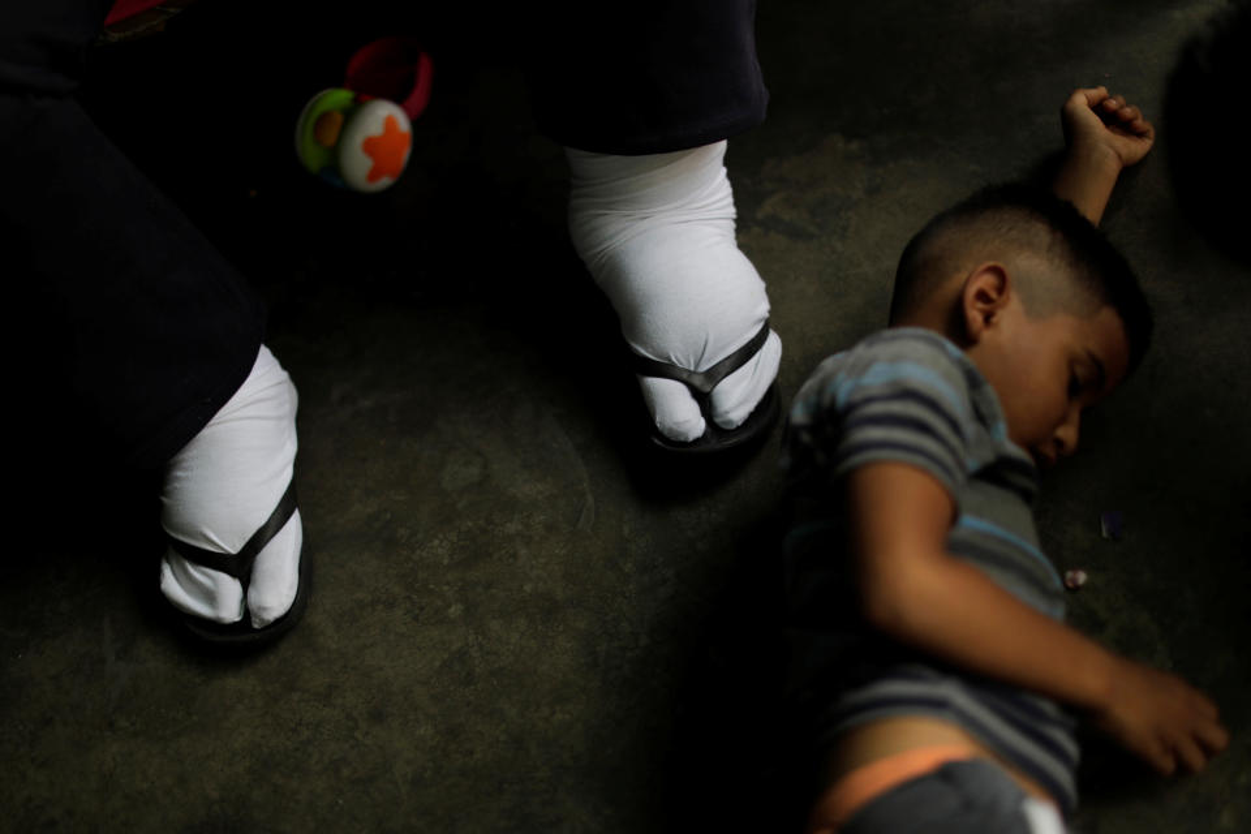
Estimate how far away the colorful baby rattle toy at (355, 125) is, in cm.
116.6
